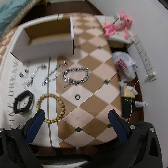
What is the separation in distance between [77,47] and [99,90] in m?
0.151

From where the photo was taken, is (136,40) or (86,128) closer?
(86,128)

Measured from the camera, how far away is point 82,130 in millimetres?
175

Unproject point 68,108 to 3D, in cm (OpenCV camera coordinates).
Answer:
(-3.7, 5.9, 18.7)

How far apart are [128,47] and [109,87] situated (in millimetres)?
753

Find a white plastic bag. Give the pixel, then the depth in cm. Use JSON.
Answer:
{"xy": [124, 65], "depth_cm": 55.5}

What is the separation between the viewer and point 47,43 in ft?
0.523

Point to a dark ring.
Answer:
(77, 97)

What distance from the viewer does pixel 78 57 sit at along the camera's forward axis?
0.743ft

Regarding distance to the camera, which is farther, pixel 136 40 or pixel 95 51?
pixel 136 40

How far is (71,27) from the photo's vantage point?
0.559 ft

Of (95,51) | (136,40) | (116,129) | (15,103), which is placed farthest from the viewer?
(136,40)

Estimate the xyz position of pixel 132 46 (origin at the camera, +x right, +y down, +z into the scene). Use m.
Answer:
(0.501, -0.377, 0.630)

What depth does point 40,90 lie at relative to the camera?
0.189 meters

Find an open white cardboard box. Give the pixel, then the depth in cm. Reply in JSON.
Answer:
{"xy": [46, 50], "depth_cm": 18.4}

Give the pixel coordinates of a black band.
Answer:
[18, 103]

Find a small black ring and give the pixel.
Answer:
(21, 75)

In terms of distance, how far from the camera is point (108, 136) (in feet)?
0.579

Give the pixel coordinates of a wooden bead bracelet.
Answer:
[62, 110]

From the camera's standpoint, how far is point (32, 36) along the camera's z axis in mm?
221

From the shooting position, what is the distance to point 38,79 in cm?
19.6

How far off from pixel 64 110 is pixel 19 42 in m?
0.259

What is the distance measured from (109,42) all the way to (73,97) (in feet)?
2.248
